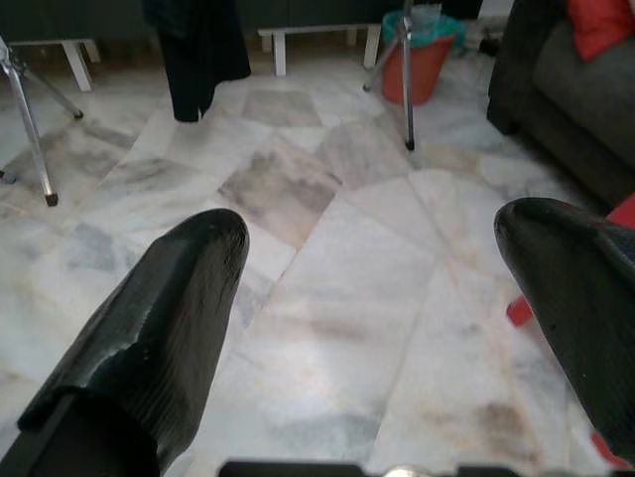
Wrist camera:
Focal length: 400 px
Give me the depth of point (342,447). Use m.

0.702 metres

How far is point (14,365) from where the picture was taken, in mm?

764 millimetres

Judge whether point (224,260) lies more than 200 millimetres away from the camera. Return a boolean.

false

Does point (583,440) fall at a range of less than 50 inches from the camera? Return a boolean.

true

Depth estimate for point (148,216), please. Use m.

1.004 metres

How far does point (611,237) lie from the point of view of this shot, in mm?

70 millimetres

